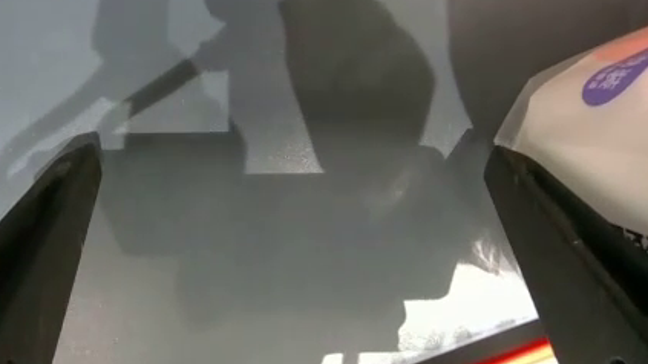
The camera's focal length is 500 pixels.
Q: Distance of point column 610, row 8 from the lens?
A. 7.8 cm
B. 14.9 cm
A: B.
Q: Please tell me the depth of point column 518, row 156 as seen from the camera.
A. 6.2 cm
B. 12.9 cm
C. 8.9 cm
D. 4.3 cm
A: B.
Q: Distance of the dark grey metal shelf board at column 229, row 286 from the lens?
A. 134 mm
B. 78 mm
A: A.
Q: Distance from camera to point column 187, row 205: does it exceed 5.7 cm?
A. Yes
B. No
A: A.
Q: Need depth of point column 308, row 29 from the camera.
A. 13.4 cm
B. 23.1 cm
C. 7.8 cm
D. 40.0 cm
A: A.
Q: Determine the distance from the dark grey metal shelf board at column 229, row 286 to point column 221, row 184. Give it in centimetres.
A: 2.8 cm
